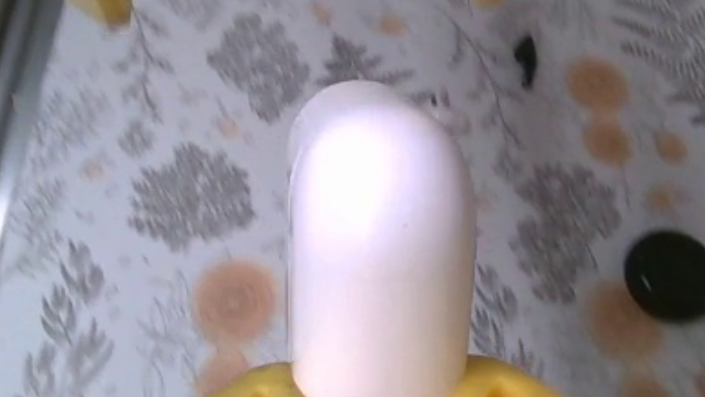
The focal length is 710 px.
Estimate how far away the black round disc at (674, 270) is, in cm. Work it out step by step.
True size ≈ 4.6 cm
Opposite edges: (674, 232), (674, 321)
Size in pixels = 321 - 232 = 89 px
Depth = focal length * true size / size in pixels = 710 * 4.6 / 89 = 36.7 cm
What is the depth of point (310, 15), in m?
0.433
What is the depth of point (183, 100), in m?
0.390
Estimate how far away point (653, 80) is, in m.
0.443
